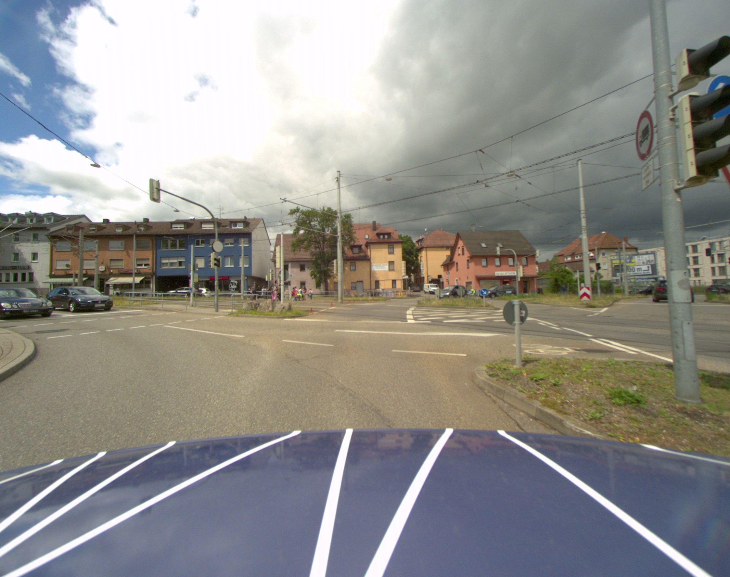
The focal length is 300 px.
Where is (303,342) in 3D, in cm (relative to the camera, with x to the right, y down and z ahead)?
(-175, 152, 829)

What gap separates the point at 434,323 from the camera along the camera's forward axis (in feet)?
39.7

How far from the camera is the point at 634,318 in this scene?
44.1ft

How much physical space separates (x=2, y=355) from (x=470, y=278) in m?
49.1

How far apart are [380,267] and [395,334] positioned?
36.2 metres

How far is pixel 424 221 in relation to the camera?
1655cm

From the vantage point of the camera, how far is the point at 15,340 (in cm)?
836

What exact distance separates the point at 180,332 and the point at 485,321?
11874 millimetres

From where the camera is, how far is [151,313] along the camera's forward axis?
637 inches

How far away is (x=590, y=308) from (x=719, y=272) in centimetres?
10594

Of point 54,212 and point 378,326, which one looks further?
point 54,212

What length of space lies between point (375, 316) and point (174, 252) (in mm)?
42307

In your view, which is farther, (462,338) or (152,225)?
(152,225)

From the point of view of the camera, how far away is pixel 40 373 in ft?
18.0

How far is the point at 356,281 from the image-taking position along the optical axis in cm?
4605

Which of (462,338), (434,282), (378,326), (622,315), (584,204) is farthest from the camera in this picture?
(434,282)

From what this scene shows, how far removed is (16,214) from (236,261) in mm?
35169

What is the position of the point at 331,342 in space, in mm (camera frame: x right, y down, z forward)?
(-946, 1486, 8139)

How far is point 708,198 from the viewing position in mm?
2921

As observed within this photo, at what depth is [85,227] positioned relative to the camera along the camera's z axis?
44.1m

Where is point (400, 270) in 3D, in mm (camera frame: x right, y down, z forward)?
(5421, -2779, 45719)

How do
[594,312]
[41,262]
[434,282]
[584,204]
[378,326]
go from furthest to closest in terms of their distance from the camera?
[434,282] → [41,262] → [584,204] → [594,312] → [378,326]
